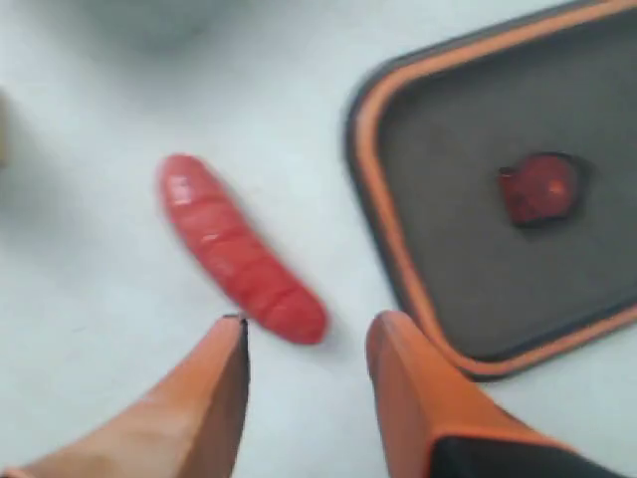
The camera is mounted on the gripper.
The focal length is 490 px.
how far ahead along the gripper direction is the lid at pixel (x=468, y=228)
Estimated 117 mm.
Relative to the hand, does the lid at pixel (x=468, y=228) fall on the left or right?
From what I can see, right.
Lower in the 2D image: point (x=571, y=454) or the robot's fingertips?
Point (x=571, y=454) is lower in the 2D image.
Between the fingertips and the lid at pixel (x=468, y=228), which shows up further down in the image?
In the image, the fingertips appear further down.
